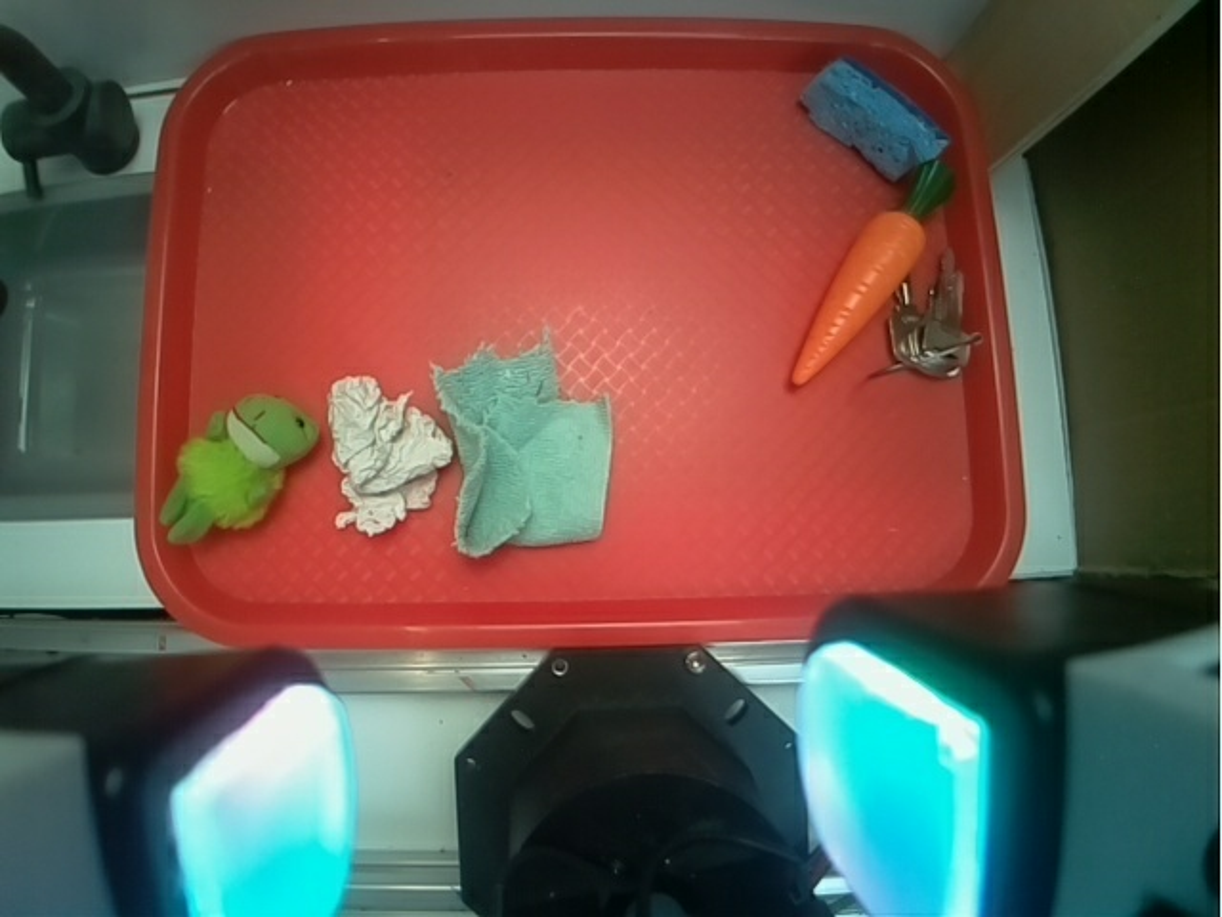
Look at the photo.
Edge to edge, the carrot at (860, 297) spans 3 cm.
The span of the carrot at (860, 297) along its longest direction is 12 cm.
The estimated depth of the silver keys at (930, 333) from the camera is 30 cm.
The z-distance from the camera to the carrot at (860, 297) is 29 cm.
